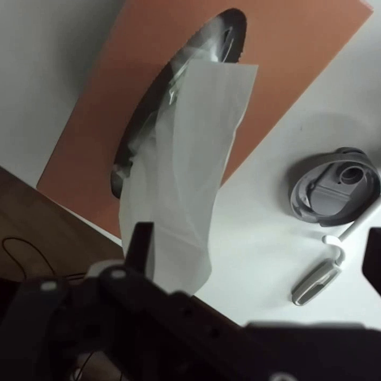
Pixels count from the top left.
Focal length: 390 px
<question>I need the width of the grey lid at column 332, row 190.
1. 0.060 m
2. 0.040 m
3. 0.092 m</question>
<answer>3. 0.092 m</answer>
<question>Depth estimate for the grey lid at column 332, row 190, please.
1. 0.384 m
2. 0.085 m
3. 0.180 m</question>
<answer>1. 0.384 m</answer>
